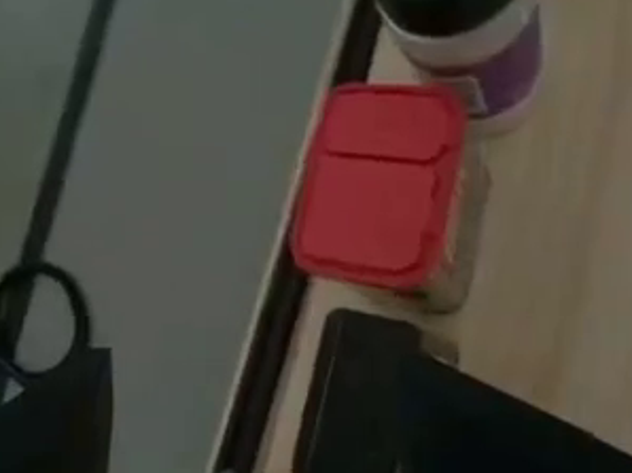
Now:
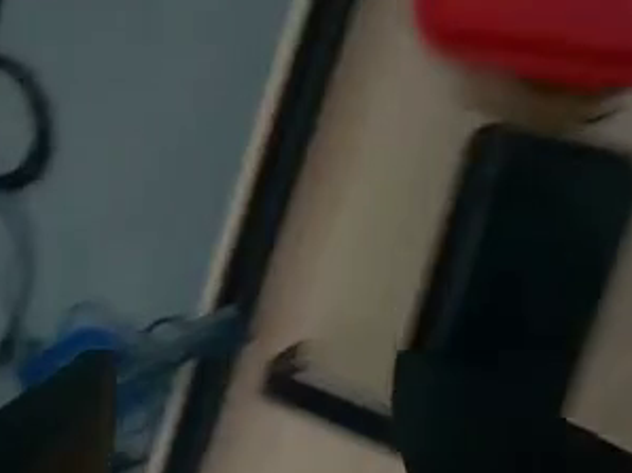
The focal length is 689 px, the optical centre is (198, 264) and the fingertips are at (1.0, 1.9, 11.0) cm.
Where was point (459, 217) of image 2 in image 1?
[318, 373]
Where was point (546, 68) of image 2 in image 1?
[364, 279]
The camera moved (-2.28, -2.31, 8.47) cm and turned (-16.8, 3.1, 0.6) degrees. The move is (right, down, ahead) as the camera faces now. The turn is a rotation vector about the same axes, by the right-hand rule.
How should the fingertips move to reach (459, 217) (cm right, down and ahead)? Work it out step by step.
In image 1: (318, 373)
Lens distortion: small
Corrected for the turn = (318, 373) rotated by (16.8, -3.1, -0.6) degrees = (279, 168)
Disparity in x = 279 - 459 = -180 px
Pixels from centre = 279 - 198 = 81 px
Depth = (focal length · move right - pixels from centre · move ahead) / disparity = (689 · (-2.28) - 81 · 8.47) / (-180) = (-1570.92 - 686.07) / (-180) = -2256.99 / (-180) = 12.5 cm
Right of the camera = (x - centre x) · depth / focal length = (459 - 198) · 12.5 / 689 = 4.7 cm
Down from the camera = (y - centre y) · depth / focal length = (217 - 264) · 12.5 / 689 = -0.9 cm
From the fingertips = (right, down, depth) - fingertips = (4.7, -0.9, 12.5) - (1.0, 1.9, 11.0) = (3.7, -2.8, 1.5) cm
Between the fingers? no
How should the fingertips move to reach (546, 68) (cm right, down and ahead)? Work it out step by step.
In image 1: (364, 279)
Lens distortion: small
Corrected for the turn = (364, 279) rotated by (16.8, -3.1, -0.6) degrees = (329, 72)
Disparity in x = 329 - 546 = -217 px
Pixels from centre = 329 - 198 = 131 px
Depth = (focal length · move right - pixels from centre · move ahead) / disparity = (689 · (-2.28) - 131 · 8.47) / (-217) = (-1570.92 - 1109.57) / (-217) = -2680.49 / (-217) = 12.4 cm
Right of the camera = (x - centre x) · depth / focal length = (546 - 198) · 12.4 / 689 = 6.3 cm
Down from the camera = (y - centre y) · depth / focal length = (68 - 264) · 12.4 / 689 = -3.5 cm
From the fingertips = (right, down, depth) - fingertips = (6.3, -3.5, 12.4) - (1.0, 1.9, 11.0) = (5.3, -5.4, 1.4) cm
Between the fingers? no
